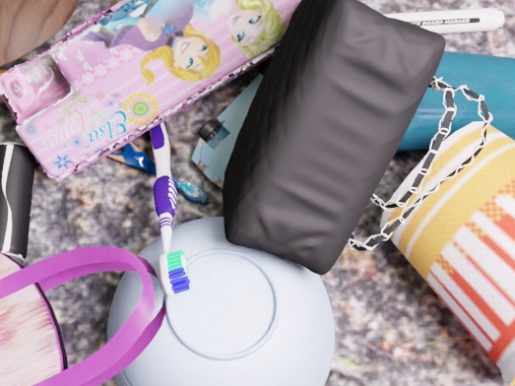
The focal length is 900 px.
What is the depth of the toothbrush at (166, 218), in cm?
57.7
